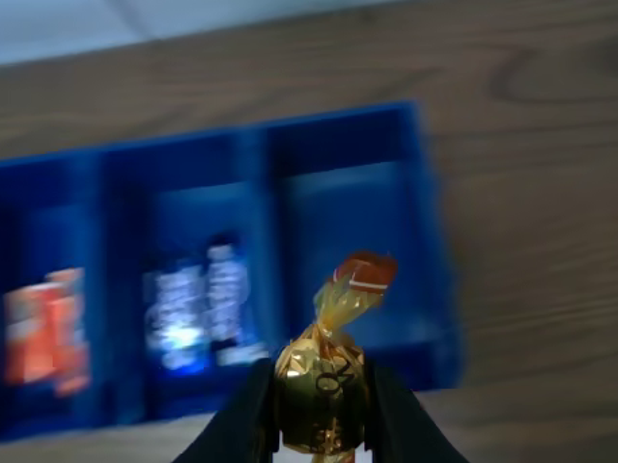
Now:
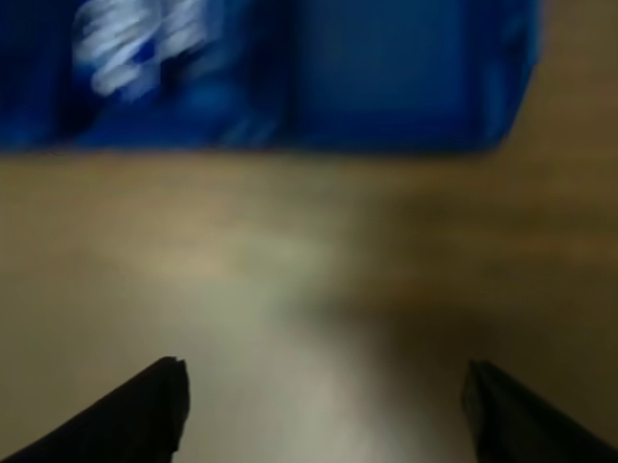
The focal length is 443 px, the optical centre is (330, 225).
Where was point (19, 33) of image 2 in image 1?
[118, 347]
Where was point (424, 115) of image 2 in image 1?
[391, 350]
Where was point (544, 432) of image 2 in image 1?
on the gripper
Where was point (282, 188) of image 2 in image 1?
hidden
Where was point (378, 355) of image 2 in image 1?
out of view
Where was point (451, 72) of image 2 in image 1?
[405, 317]
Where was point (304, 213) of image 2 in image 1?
hidden
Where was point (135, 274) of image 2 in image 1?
out of view
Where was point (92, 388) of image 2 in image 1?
out of view
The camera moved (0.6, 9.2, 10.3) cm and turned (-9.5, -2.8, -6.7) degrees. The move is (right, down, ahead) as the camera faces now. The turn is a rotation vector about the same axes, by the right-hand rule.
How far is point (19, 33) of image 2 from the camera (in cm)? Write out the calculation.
Match in image 1: (118, 347)
Lens distortion: small
Corrected for the turn = (118, 347) rotated by (9.5, 2.8, 6.7) degrees = (141, 246)
Parallax in y = 246 - 33 = 213 px
Pixels from centre = 246 - 225 = 21 px
Depth = (focal length · move down - pixels from centre · move ahead) / parallax = (443 · 9.2 - 21 · 10.3) / 213 = (4075.6 - 216.3) / 213 = 3859.3 / 213 = 18.1 cm
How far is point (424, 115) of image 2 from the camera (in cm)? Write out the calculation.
Match in image 1: (391, 350)
Lens distortion: small
Corrected for the turn = (391, 350) rotated by (9.5, 2.8, 6.7) degrees = (400, 282)
Parallax in y = 282 - 115 = 167 px
Pixels from centre = 282 - 225 = 57 px
Depth = (focal length · move down - pixels from centre · move ahead) / parallax = (443 · 9.2 - 57 · 10.3) / 167 = (4075.6 - 587.1) / 167 = 3488.5 / 167 = 20.9 cm
